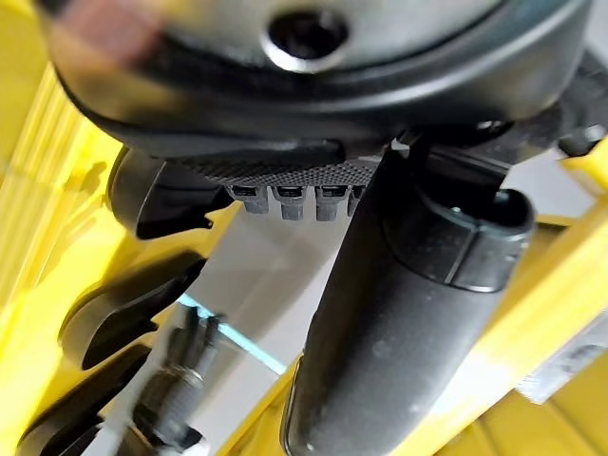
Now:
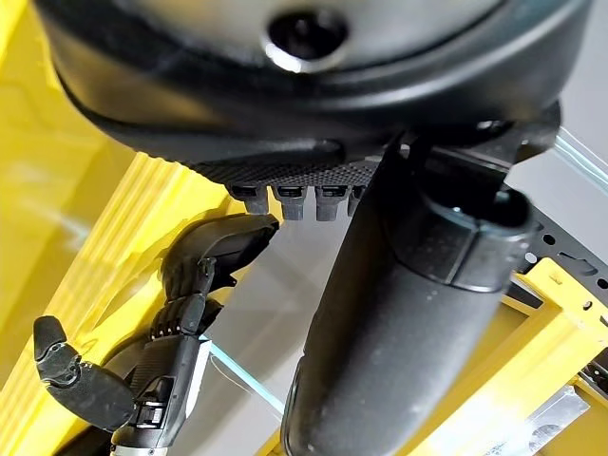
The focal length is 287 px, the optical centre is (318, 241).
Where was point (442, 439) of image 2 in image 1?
[471, 374]
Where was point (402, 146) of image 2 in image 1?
on the gripper
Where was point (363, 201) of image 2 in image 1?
on the gripper
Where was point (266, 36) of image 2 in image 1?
on the gripper
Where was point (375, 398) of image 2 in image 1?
on the gripper
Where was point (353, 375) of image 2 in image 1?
on the gripper
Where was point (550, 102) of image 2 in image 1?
on the gripper
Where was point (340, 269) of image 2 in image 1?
on the gripper
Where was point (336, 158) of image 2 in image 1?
on the gripper
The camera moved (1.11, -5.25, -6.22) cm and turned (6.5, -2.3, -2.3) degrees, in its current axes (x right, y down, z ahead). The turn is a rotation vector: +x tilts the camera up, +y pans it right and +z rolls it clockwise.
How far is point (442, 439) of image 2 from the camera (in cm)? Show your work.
In image 1: (471, 374)
Lens distortion: small
Without the rotation = (471, 374) rotated by (-6.5, 2.3, 2.3) degrees = (490, 427)
Parallax in x = 490 − 442 = 48 px
Pixels from centre = 490 − 318 = 172 px
Depth = (focal length × move right − pixels from centre × move ahead) / parallax = (287 × 1.11 − 172 × (-6.22)) / 48 = (318.57 − (-1069.84)) / 48 = 1388.41 / 48 = 28.9 cm
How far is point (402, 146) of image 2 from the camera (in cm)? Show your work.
In image 1: it moves with the camera, so can't triangulate
Estimated depth ≈ 5.7 cm
